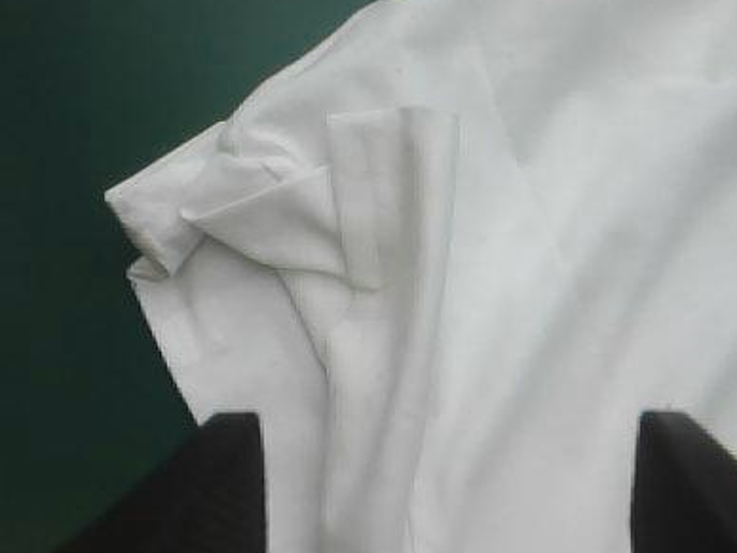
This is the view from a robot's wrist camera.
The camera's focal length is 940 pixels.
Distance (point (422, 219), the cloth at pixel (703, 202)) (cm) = 12
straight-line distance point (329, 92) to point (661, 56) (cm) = 14
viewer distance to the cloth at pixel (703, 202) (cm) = 36
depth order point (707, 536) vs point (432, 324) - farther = point (432, 324)
